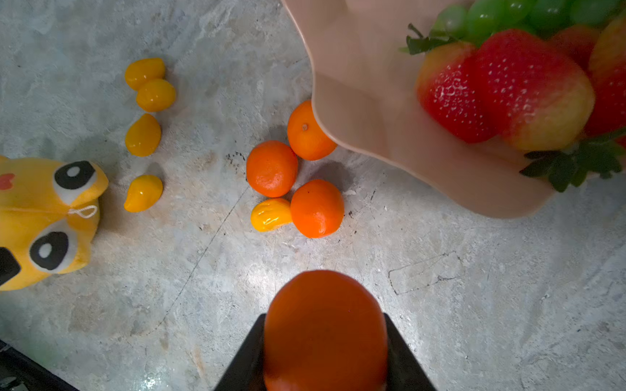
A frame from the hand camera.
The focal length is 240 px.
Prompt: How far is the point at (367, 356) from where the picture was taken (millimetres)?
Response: 70 millimetres

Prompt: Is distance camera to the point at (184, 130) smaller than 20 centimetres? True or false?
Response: False

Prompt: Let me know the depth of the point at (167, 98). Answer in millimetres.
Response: 232 millimetres

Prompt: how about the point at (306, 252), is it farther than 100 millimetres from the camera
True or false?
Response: True

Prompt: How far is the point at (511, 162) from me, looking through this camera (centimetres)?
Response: 13.6 centimetres

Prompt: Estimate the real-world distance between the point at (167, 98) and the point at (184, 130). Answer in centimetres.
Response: 3.0 centimetres

